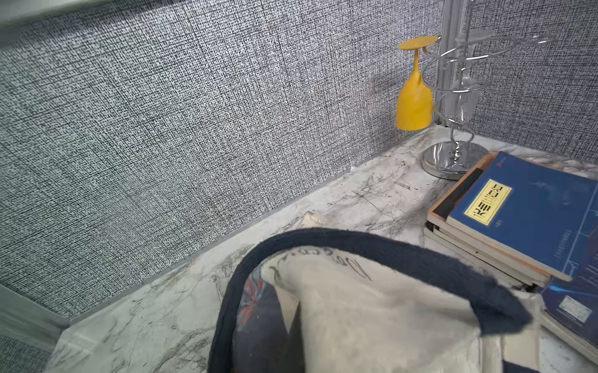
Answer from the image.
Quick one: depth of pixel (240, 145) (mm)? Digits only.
494
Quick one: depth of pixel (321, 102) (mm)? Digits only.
542
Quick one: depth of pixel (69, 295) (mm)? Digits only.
452
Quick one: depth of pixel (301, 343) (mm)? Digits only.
69
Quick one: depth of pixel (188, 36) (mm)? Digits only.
373
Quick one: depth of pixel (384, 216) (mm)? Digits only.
458
